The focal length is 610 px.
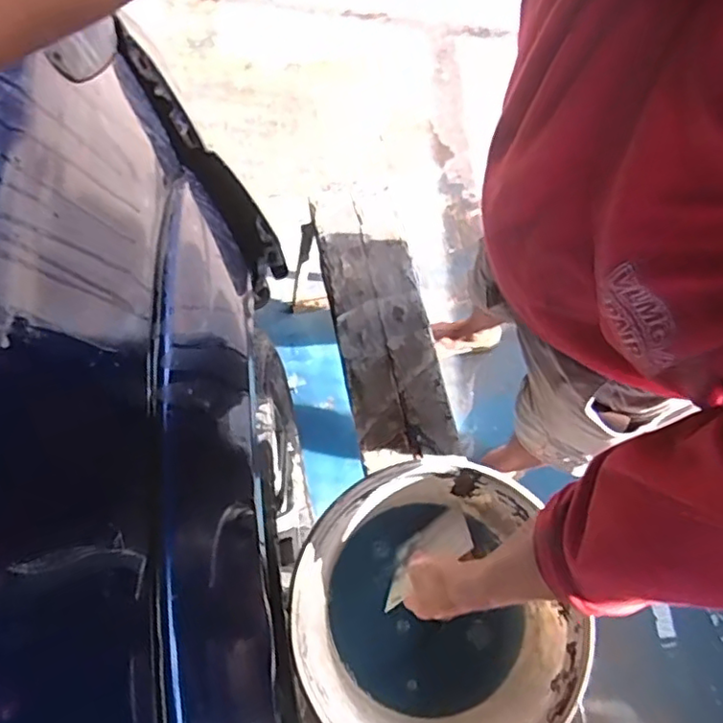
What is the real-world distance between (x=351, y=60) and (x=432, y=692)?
180.4 centimetres

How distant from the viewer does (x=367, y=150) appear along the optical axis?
184.5 cm

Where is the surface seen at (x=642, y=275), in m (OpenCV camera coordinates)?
(0.138, -0.042, 0.301)

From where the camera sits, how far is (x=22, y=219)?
1.354 ft

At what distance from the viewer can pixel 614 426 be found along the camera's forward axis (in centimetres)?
68.1

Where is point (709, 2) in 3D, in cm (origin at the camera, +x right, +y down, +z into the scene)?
(11.9, -12.3, 21.0)

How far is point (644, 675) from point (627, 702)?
69 millimetres

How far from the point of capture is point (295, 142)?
183.2cm

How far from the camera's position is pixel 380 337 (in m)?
1.060

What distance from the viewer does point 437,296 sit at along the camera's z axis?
1.641 m

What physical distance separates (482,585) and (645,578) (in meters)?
0.208

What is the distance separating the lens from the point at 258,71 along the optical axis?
6.508 ft

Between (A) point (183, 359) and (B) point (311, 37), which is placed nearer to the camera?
(A) point (183, 359)

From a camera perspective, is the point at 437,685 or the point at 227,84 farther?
the point at 227,84

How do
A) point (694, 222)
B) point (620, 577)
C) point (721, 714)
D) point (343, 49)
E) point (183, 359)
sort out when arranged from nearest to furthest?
point (694, 222) → point (620, 577) → point (183, 359) → point (721, 714) → point (343, 49)

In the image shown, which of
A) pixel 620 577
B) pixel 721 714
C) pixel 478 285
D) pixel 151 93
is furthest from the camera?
pixel 721 714

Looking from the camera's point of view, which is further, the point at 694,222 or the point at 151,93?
the point at 151,93

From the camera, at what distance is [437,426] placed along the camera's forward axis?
3.298 feet

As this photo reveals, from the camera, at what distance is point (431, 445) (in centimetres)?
99.4

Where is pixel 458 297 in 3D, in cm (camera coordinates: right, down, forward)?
(25.7, -16.8, 162.2)

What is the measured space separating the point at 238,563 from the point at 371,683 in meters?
0.250

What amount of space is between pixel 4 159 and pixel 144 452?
25.0cm

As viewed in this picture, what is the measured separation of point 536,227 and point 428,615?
18.25 inches
